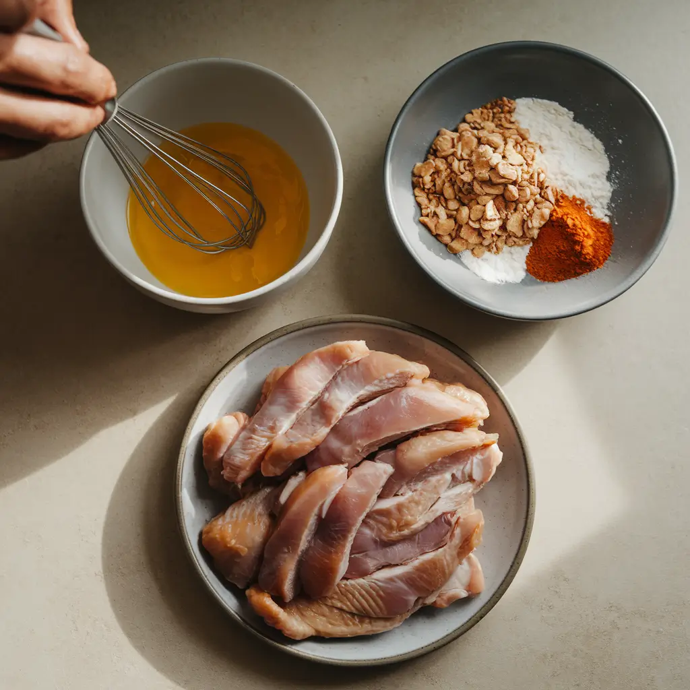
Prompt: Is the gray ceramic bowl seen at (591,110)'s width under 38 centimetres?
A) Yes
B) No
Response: A

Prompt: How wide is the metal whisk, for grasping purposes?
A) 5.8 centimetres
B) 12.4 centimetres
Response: A

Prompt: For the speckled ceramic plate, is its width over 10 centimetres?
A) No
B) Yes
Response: B

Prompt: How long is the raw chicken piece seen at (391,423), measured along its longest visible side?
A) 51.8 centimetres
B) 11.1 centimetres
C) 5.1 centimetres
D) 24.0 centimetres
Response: B

